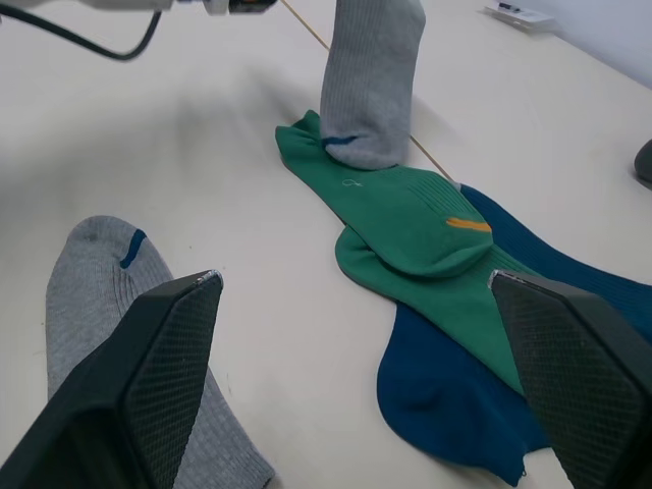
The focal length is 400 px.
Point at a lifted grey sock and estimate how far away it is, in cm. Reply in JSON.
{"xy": [374, 70], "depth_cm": 32.2}
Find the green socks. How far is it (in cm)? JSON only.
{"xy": [409, 219], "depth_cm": 28.3}
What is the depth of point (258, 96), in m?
0.405
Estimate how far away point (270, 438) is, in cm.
19.0
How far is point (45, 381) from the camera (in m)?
0.199
